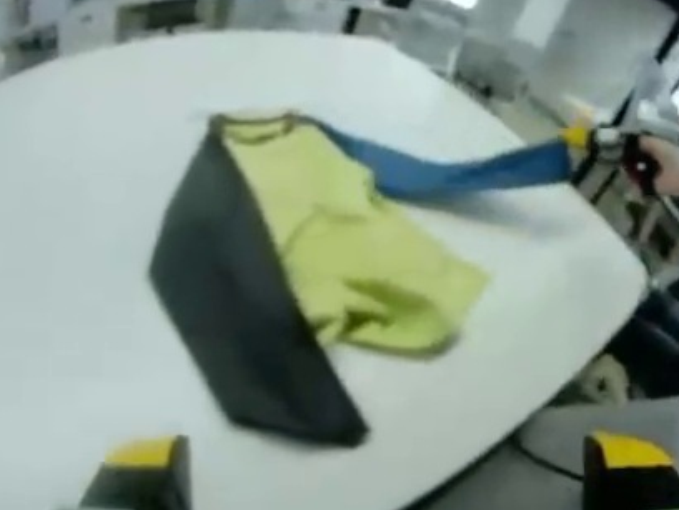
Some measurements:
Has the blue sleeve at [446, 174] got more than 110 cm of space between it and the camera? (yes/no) No
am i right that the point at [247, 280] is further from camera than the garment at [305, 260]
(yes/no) No
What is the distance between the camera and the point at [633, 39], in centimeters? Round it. Roughly 261 cm.
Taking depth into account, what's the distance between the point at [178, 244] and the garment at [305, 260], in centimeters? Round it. The distance is about 12 cm.
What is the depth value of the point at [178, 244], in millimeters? 309 mm from the camera.
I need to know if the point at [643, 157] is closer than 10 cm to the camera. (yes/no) No
